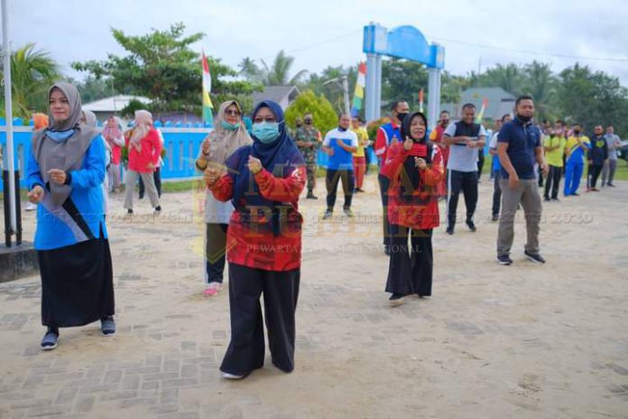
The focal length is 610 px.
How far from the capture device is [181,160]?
16.4 metres

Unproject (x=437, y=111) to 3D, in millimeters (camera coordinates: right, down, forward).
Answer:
(5937, -4719, 29297)

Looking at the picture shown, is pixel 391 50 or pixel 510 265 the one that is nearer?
pixel 510 265

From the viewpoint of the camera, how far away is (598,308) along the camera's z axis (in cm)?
552

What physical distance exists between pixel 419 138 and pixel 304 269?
2262 millimetres

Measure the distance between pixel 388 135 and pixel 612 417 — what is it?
5.04m

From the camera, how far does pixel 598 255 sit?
26.0 ft

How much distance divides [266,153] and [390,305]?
2.34 m

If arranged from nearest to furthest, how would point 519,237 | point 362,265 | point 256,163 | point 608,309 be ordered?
point 256,163
point 608,309
point 362,265
point 519,237

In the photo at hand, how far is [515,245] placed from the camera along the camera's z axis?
8.54 metres

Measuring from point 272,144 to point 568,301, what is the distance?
3.52m

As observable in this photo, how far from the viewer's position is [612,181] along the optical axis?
1892 cm

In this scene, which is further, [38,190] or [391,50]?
[391,50]

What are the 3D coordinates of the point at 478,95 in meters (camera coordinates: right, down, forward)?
(15.94, -11.05, 58.84)

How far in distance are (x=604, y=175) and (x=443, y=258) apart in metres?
12.3

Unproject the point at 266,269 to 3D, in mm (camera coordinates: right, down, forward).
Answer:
(-296, 375, 3797)

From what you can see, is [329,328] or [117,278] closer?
[329,328]

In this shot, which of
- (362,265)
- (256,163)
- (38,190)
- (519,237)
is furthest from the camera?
(519,237)

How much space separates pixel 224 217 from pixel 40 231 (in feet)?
5.67

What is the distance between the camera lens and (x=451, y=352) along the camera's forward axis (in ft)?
14.3

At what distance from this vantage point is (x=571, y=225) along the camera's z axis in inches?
410

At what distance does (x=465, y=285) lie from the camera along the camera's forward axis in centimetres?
630

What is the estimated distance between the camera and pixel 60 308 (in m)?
4.41
